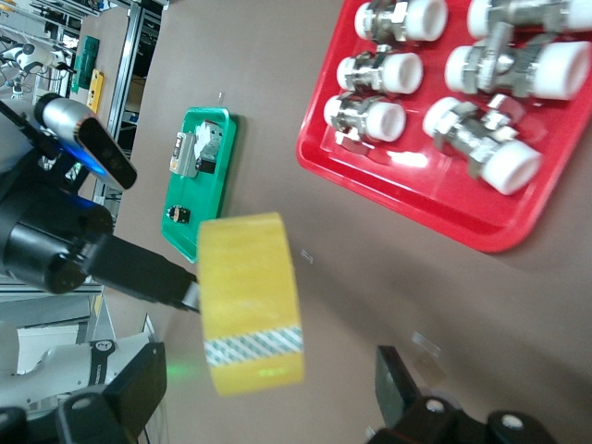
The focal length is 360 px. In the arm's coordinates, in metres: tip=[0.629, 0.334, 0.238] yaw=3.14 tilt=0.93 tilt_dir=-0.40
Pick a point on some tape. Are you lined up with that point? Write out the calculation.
Tape: at (252, 324)
Where the gripper would land if lowered straight down: (495, 322)
Gap right in the picture: about -0.023 m
Gap up in the picture: about 0.012 m
Picture right, in the arm's axes = (cos(yaw), sin(yaw)) = (cos(3.14), sin(3.14)) = (-1.000, 0.002)
Picture up, in the arm's axes = (-sin(yaw), cos(yaw)) = (-0.002, -1.000)
Move = gap right * picture right + gap up * picture up = -0.023 * (-1.000, 0.002) + 0.012 * (-0.002, -1.000) = (0.023, -0.012) m
Goal = tip + move = (0.629, 0.334) + (0.023, -0.012) = (0.652, 0.322) m
Distance to move = sqrt(0.023^2 + (-0.012)^2) = 0.026 m
Lined up (within 0.02 m)? 0.026 >= 0.02, so no
